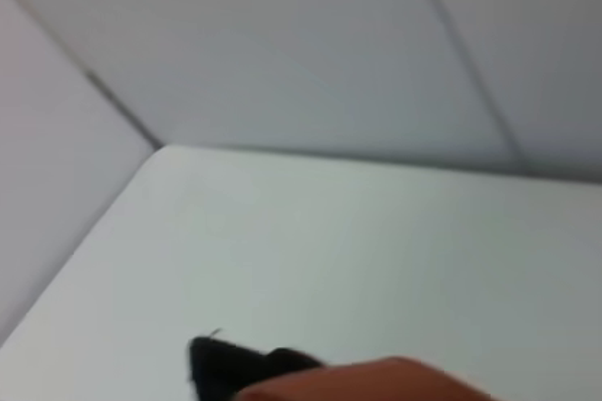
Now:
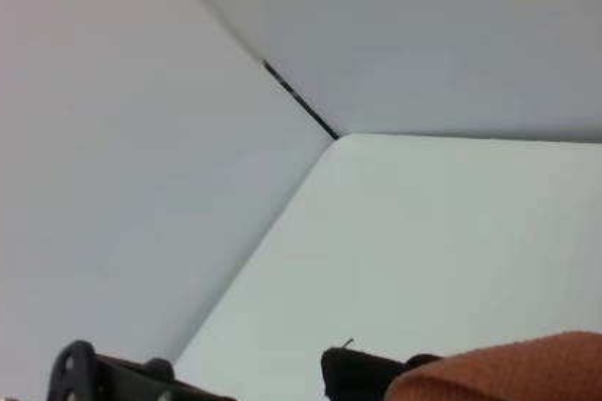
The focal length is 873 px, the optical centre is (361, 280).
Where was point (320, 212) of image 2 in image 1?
[140, 217]
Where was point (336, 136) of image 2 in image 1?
[158, 145]
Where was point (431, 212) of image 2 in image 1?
[245, 220]
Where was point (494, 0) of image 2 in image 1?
[295, 30]
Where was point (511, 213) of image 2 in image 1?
[315, 223]
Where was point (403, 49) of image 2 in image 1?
[217, 67]
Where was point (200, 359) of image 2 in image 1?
[13, 361]
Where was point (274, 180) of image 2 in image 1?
[94, 185]
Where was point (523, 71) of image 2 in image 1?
[324, 95]
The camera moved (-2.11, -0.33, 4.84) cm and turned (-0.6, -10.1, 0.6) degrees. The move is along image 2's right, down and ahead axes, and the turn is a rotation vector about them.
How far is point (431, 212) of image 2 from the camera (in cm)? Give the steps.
In image 1: (245, 220)
Lens distortion: small
Corrected for the turn = (245, 220) rotated by (0.6, 10.1, -0.6) degrees = (399, 212)
Shift in x = 399 - 431 = -32 px
Pixels from centre = 399 - 361 = 38 px
Depth = (focal length × move right - pixels from centre × move ahead) / shift = (873 × (-2.11) - 38 × 4.84) / (-32) = (-1842.03 - 183.92) / (-32) = -2025.95 / (-32) = 63.3 cm
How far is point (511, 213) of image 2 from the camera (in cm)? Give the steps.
In image 1: (315, 223)
Lens distortion: small
Corrected for the turn = (315, 223) rotated by (0.6, 10.1, -0.6) degrees = (469, 213)
Shift in x = 469 - 511 = -42 px
Pixels from centre = 469 - 361 = 108 px
Depth = (focal length × move right - pixels from centre × move ahead) / shift = (873 × (-2.11) - 108 × 4.84) / (-42) = (-1842.03 - 522.72) / (-42) = -2364.75 / (-42) = 56.3 cm
